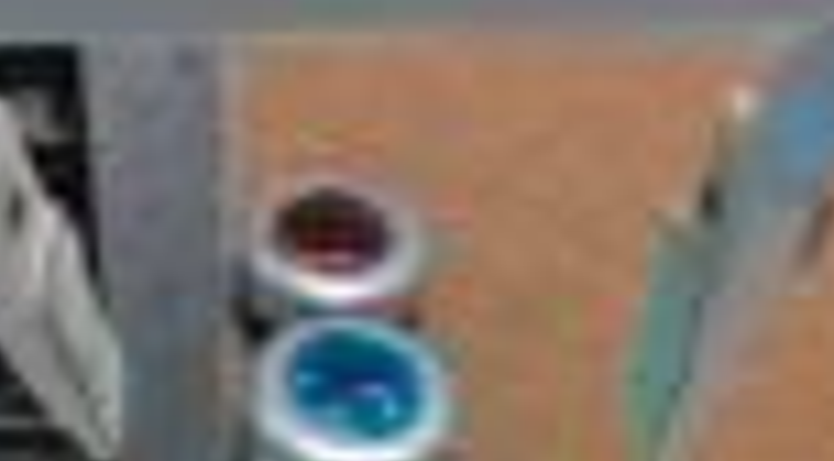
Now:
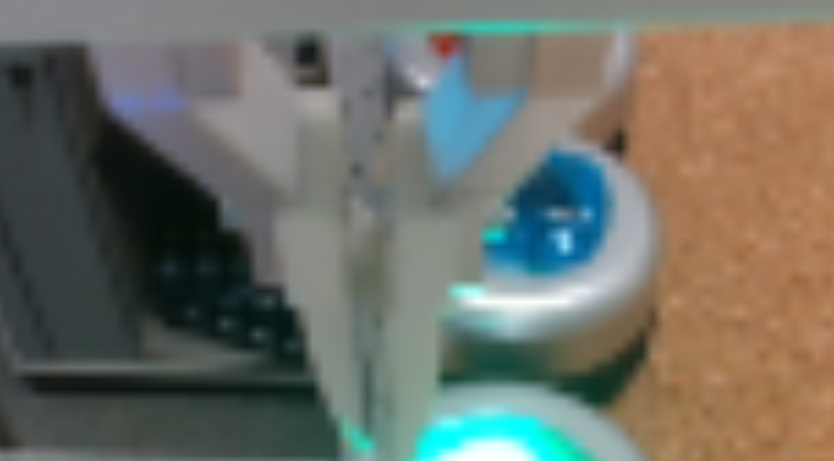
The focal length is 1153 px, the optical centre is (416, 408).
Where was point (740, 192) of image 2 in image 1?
[507, 354]
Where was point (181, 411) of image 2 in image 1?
out of view
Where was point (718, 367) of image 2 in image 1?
out of view
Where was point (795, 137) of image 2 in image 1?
[544, 311]
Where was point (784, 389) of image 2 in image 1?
out of view
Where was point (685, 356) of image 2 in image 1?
out of view
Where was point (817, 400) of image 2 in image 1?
out of view
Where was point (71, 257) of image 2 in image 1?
out of view
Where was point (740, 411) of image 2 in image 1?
out of view
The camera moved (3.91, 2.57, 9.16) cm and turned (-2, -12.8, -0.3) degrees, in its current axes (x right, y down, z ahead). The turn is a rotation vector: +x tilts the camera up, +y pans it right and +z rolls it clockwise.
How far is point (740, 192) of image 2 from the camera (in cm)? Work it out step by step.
Same point in image 1: (507, 354)
Lens distortion: small
Corrected for the turn = (507, 354) rotated by (2, 12.8, 0.3) degrees = (776, 311)
Parallax in y = 311 - 192 = 119 px
Pixels from centre = 311 - 408 = -97 px
Depth = (focal length * move down - pixels from centre * move ahead) / parallax = (1153 * 2.57 - (-97) * 9.16) / 119 = (2963.21 - (-888.52)) / 119 = 3851.73 / 119 = 32.4 cm
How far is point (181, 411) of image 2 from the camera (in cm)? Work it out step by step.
Same point in image 1: out of view, so can't triangulate
Estimated depth: about 187.8 cm
